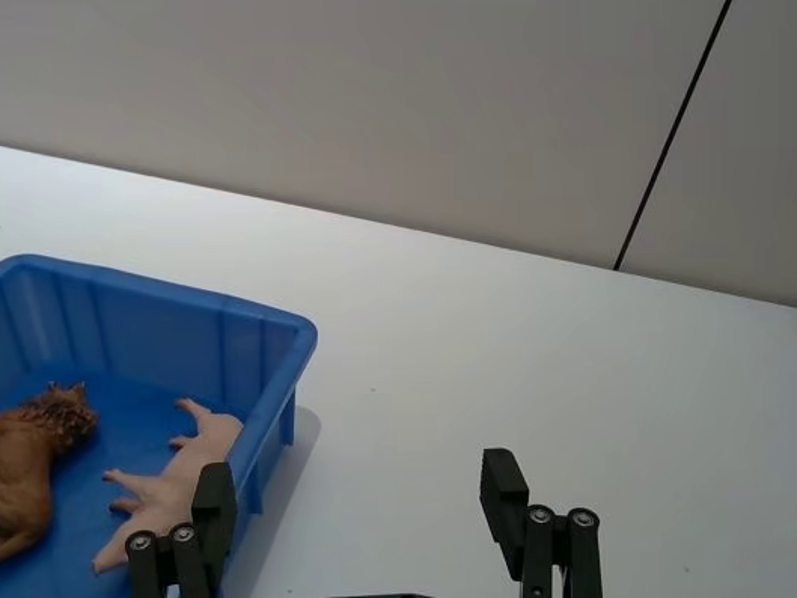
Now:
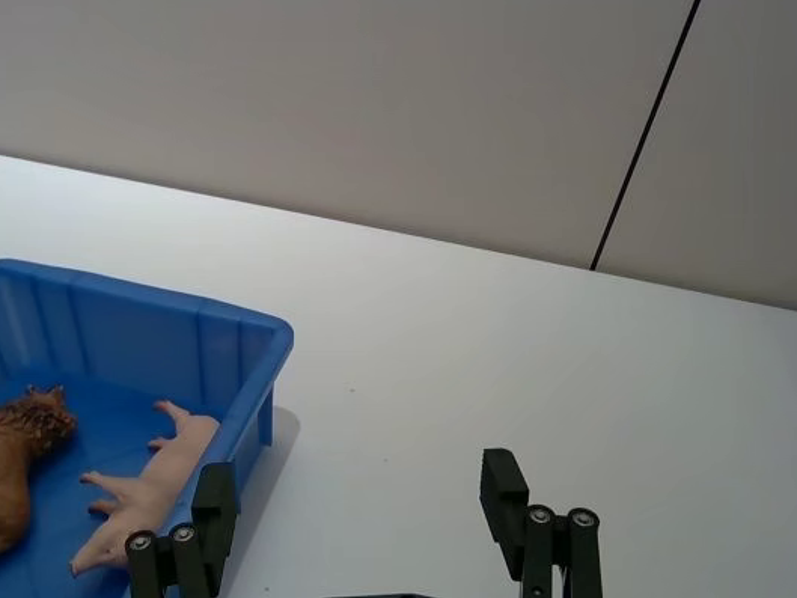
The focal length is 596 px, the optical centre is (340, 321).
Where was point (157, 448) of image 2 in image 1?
[179, 446]
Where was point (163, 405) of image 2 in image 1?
[184, 403]
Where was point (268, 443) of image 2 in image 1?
[290, 443]
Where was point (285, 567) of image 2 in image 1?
[307, 568]
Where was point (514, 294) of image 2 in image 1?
[536, 294]
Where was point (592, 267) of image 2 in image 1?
[616, 267]
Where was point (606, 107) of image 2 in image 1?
[633, 105]
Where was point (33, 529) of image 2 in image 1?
[55, 526]
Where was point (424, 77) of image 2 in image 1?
[447, 74]
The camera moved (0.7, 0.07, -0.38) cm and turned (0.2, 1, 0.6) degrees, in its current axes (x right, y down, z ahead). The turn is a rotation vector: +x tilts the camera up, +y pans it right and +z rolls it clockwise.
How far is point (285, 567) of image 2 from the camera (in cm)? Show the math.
Same point in image 1: (307, 568)
Lens distortion: small
With the camera's turn undone = (307, 568) rotated by (-0.2, -1, -0.6) degrees = (299, 571)
Parallax in x = 299 − 285 = 14 px
Pixels from centre = 299 − 340 = -41 px
Depth = (focal length × move right − pixels from centre × move ahead) / parallax = (596 × 0.7 − (-41) × (-0.38)) / 14 = (417.2 − 15.58) / 14 = 401.62 / 14 = 28.7 cm
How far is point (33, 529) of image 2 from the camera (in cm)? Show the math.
Same point in image 1: (55, 526)
Lens distortion: small
With the camera's turn undone = (55, 526) rotated by (-0.2, -1, -0.6) degrees = (44, 533)
Parallax in x = 44 − 33 = 11 px
Pixels from centre = 44 − 340 = -296 px
Depth = (focal length × move right − pixels from centre × move ahead) / parallax = (596 × 0.7 − (-296) × (-0.38)) / 11 = (417.2 − 112.48) / 11 = 304.72 / 11 = 27.7 cm
